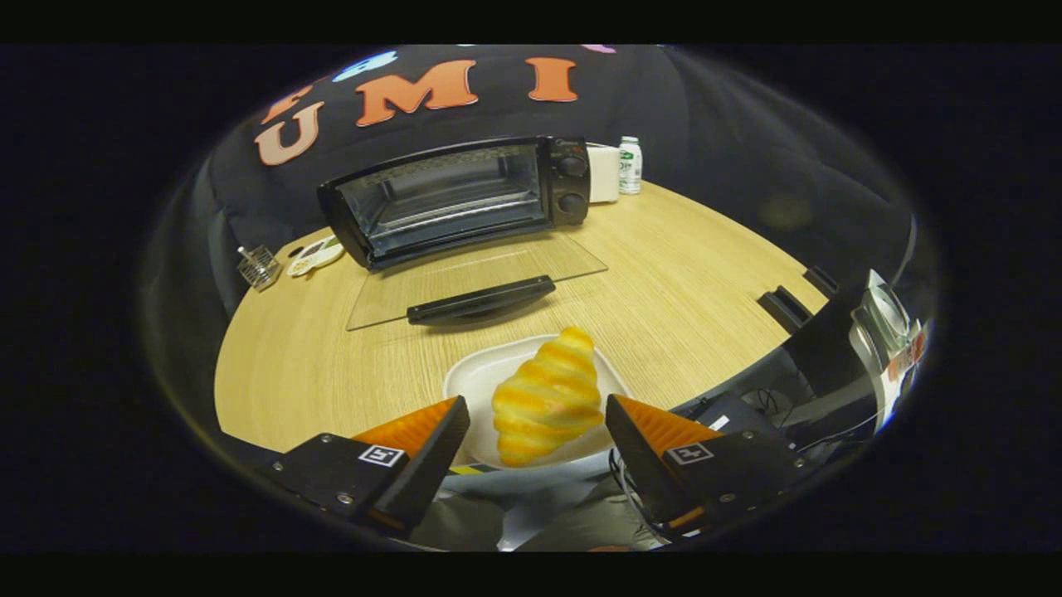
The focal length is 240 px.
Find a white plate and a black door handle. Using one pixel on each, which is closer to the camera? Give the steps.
White plate: at (476, 382), depth ≈ 17.9 cm
Black door handle: at (480, 300), depth ≈ 20.2 cm
Compare the depths: 17.9 < 20.2
Closer to the camera: white plate
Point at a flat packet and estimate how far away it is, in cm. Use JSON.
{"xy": [316, 256], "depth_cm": 33.7}
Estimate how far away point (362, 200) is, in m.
0.237
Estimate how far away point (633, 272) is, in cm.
23.0
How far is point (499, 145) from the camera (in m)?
0.200
